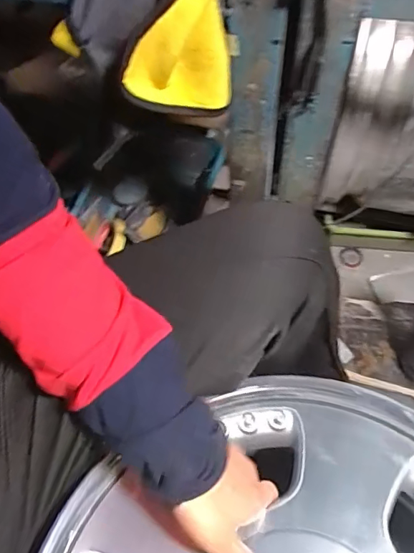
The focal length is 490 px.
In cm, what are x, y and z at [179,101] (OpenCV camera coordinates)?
(-2.5, -15.9, 43.7)

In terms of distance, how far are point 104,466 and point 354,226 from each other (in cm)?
70.8

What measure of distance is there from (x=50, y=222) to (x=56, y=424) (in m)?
0.192

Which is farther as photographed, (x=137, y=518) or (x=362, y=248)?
(x=362, y=248)

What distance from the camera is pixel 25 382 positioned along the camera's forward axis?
44.6 cm

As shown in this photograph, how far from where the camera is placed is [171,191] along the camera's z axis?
3.278ft

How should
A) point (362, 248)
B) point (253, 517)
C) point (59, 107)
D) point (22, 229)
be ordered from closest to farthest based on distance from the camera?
point (22, 229)
point (253, 517)
point (59, 107)
point (362, 248)

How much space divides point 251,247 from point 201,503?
0.667ft

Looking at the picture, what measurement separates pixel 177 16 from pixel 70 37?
10.0 cm

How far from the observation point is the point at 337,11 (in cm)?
36.1

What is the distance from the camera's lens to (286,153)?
502 millimetres

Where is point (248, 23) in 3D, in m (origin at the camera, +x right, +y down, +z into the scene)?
(0.034, -0.206, 0.389)

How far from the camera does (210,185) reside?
948 millimetres

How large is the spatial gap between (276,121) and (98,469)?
37.5 cm

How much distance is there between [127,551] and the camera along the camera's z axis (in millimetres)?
446

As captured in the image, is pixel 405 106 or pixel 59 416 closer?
pixel 59 416

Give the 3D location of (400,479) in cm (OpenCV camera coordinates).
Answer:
(17.9, 18.7, 46.0)

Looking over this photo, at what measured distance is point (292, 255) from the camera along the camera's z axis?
399 mm

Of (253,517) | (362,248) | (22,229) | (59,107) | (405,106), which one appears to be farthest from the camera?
(362,248)

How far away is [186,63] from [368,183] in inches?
17.68

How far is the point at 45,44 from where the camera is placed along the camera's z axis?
1092 millimetres

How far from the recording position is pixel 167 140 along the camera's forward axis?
939 mm

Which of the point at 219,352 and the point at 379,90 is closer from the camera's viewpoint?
the point at 219,352
